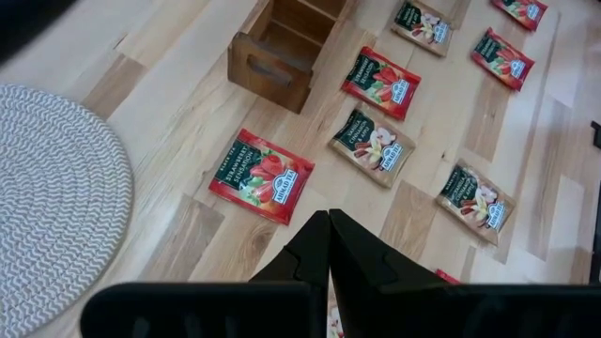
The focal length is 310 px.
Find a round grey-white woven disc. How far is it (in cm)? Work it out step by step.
Location: (66, 173)
Endpoints: (65, 99), (65, 307)
Apparent size = 307 - 99 = 208 px
Real size ≈ 16.2 cm
Depth = focal length · real size / apparent size = 310 · 16.2 / 208 = 24.1 cm
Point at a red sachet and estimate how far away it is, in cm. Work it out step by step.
Location: (261, 176)
Endpoints: (225, 159), (298, 196)
Apparent size = √((298 - 225)² + (196 - 159)²) = 82 px
Real size ≈ 7.3 cm
Depth = focal length · real size / apparent size = 310 · 7.3 / 82 = 27.6 cm
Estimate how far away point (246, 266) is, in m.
0.252
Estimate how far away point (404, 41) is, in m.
0.359
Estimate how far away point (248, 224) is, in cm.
26.1
